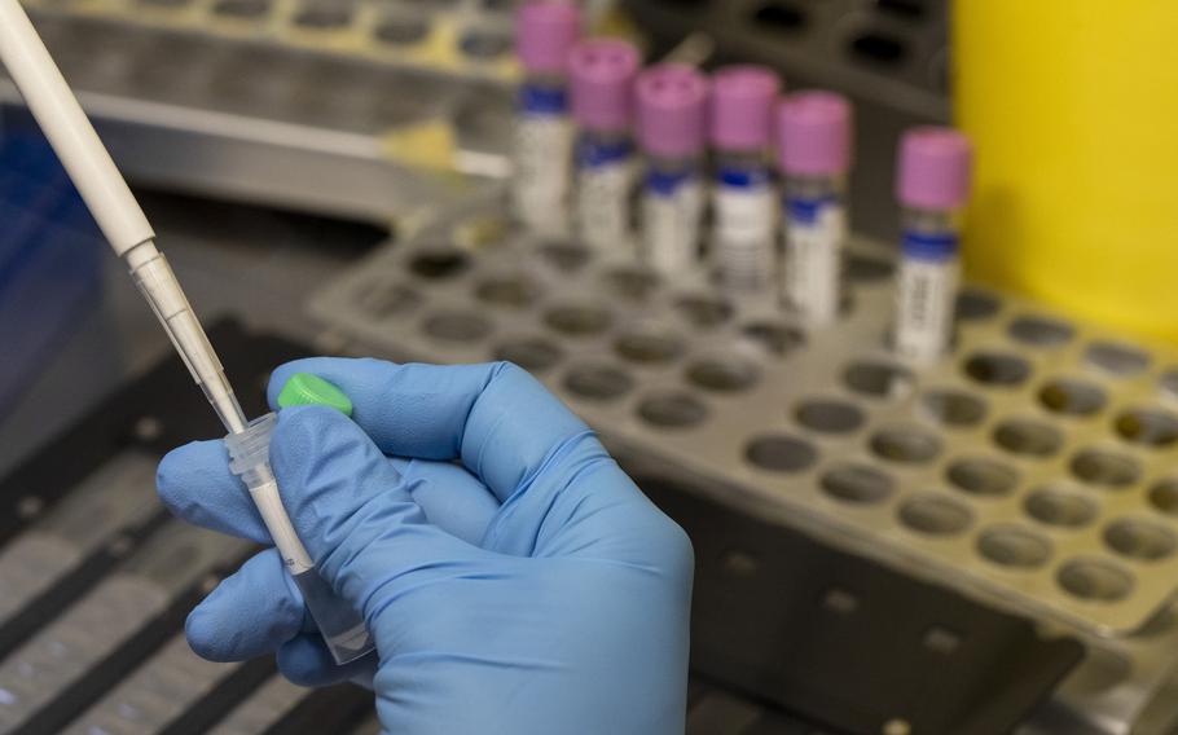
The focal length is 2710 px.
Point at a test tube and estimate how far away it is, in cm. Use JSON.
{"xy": [814, 201], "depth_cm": 61.5}
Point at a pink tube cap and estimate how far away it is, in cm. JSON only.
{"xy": [672, 110], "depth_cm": 62.3}
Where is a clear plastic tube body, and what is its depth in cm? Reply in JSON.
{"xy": [293, 549], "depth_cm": 45.6}
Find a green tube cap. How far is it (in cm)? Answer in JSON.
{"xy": [313, 394], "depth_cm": 45.9}
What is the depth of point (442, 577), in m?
0.437
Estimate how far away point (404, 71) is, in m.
0.728
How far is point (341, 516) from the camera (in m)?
0.441
